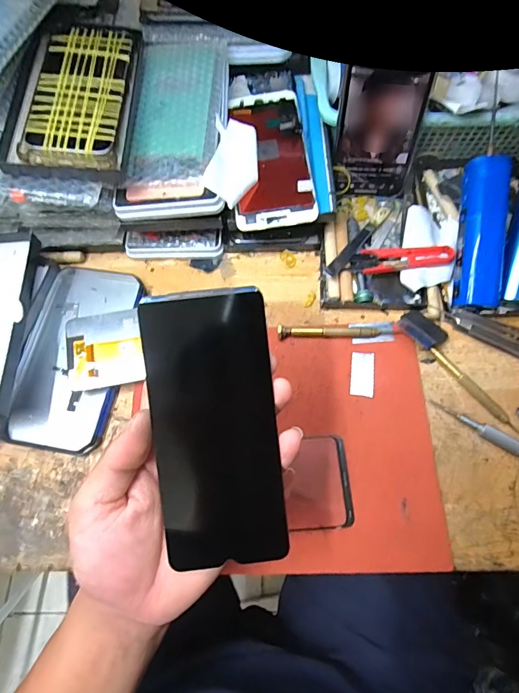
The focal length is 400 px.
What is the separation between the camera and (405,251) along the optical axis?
1.252ft

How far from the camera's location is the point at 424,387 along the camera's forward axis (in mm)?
355

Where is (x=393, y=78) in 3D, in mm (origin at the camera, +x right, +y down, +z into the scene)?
(110, -221, 333)

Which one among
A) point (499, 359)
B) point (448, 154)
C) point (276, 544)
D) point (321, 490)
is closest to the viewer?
point (276, 544)

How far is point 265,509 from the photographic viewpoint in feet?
0.766

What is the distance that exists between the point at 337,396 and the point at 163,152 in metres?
0.264

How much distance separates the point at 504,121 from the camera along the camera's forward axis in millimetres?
364

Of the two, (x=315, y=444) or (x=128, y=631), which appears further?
(x=315, y=444)

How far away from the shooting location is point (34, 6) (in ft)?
1.076

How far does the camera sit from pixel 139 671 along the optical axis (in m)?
0.251

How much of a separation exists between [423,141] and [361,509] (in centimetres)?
35.4

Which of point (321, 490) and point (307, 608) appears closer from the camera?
point (321, 490)

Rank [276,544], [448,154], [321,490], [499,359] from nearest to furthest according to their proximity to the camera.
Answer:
[276,544] < [321,490] < [499,359] < [448,154]

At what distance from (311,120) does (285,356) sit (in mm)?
243

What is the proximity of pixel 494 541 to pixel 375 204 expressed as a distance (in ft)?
1.060

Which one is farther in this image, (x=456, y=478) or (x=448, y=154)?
(x=448, y=154)

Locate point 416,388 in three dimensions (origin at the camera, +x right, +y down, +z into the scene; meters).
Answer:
(0.138, 0.037, 0.354)

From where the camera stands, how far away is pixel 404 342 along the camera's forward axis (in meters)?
0.367

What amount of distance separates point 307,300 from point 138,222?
0.175 meters

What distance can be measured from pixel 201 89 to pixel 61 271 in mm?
221

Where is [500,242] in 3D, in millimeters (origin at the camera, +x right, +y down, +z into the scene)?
(208, -90, 349)

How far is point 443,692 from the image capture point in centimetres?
36.0

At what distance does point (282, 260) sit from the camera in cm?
41.1
